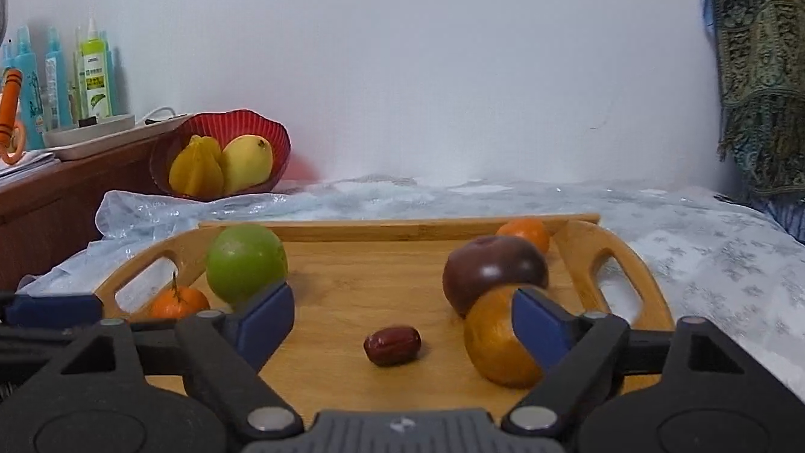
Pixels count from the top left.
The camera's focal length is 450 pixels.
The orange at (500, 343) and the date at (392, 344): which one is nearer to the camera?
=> The orange
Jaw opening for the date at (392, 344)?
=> 0.032m
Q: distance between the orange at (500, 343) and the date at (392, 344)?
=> 0.062m
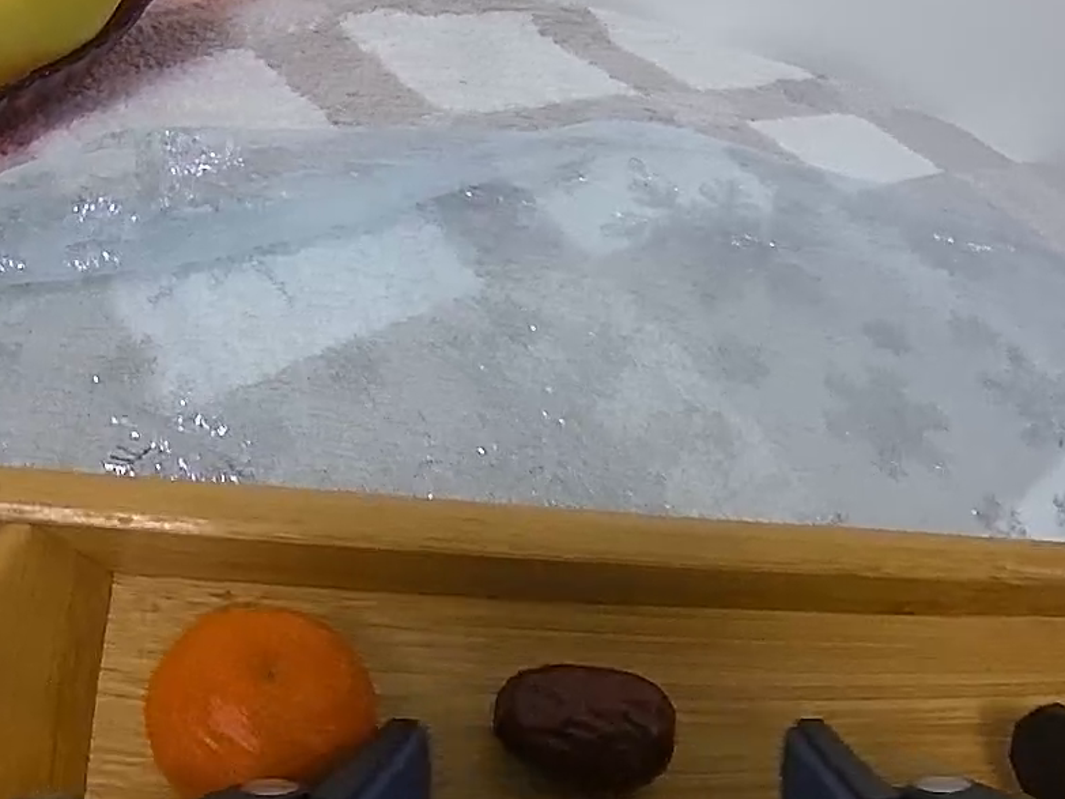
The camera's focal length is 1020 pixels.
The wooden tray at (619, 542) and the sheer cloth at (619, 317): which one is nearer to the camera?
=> The wooden tray
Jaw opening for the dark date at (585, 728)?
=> 0.032m
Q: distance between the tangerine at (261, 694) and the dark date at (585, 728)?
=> 0.055m
